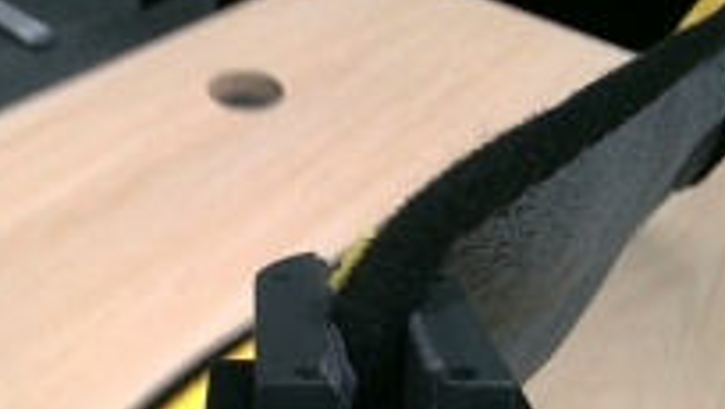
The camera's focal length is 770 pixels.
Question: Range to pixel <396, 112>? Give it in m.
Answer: Approx. 0.508 m

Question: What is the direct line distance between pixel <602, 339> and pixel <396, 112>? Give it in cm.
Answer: Approx. 20.4 cm

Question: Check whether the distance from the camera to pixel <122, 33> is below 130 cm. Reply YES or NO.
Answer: NO

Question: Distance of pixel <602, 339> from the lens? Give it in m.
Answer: Approx. 0.375 m

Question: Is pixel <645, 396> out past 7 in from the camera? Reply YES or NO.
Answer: YES

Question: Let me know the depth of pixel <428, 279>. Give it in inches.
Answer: Approx. 3.9 in

